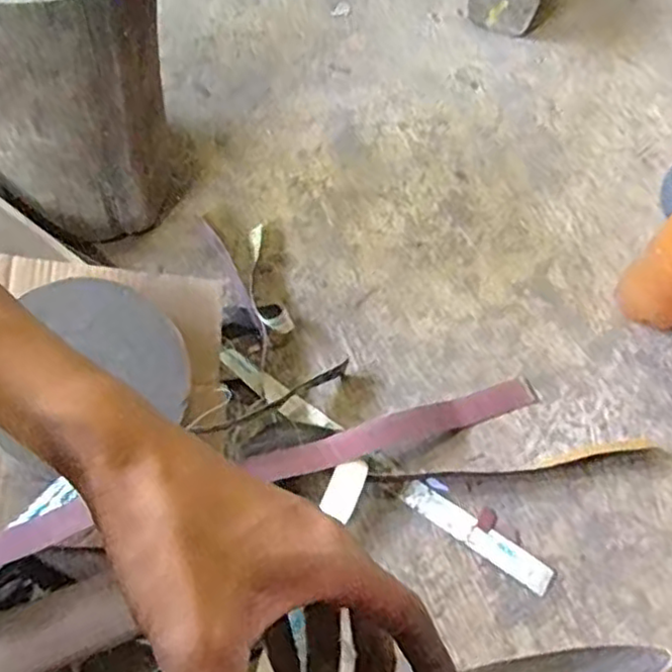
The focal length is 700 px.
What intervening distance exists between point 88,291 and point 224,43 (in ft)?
1.767

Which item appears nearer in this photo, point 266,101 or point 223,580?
point 223,580

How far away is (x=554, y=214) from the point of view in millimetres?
908

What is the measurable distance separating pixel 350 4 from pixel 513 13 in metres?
0.242

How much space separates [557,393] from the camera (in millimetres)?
786

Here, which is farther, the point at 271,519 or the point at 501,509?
the point at 501,509

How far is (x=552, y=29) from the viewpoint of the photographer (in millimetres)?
1078

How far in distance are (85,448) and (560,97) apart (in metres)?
0.951

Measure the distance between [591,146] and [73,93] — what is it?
0.678 m

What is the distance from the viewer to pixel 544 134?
3.182 ft

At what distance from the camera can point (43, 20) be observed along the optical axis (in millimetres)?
569

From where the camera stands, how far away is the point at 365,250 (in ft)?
2.800

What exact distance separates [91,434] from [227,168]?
71.8cm

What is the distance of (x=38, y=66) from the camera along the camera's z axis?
60.6 centimetres

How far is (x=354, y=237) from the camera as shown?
2.823ft

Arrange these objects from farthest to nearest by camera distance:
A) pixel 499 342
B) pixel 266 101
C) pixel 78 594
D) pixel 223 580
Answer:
pixel 266 101, pixel 499 342, pixel 78 594, pixel 223 580

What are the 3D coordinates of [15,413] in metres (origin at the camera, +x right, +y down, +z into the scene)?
(-0.107, 0.026, 0.223)

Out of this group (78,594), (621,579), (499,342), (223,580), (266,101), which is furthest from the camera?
(266,101)

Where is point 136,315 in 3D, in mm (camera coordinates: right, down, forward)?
(-203, -21, 685)

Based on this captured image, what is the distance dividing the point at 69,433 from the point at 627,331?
0.739 meters

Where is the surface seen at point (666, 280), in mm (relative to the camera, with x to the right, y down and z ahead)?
(325, -58, 732)

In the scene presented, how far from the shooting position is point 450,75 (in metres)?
1.005

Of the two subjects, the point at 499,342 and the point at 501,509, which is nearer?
the point at 501,509
